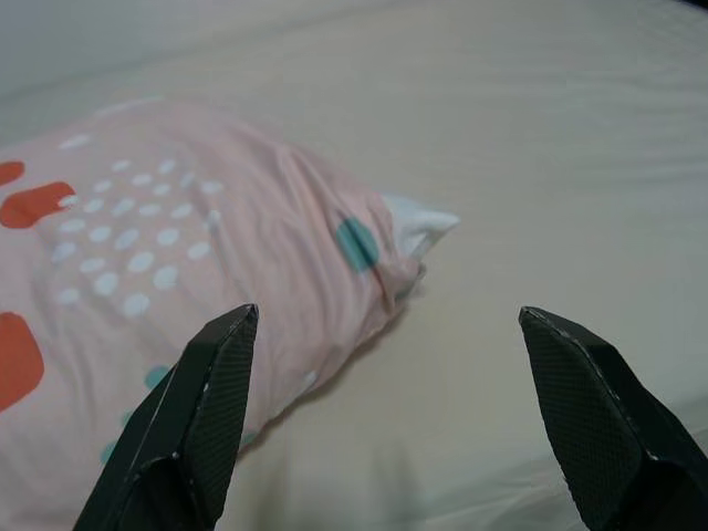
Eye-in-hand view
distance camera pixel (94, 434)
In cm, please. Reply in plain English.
The z-distance from the camera to pixel (94, 434) is 23.7 cm.
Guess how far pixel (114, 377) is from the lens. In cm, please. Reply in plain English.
The camera sees pixel (114, 377) at a depth of 24.7 cm.
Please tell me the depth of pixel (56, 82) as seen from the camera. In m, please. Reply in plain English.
The distance between the lens and pixel (56, 82) is 0.803 m.
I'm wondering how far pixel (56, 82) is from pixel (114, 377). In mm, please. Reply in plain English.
The distance separating pixel (114, 377) and pixel (56, 82) is roughly 789 mm.
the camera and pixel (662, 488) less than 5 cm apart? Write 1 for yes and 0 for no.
0
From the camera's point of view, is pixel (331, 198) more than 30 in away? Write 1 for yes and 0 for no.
0
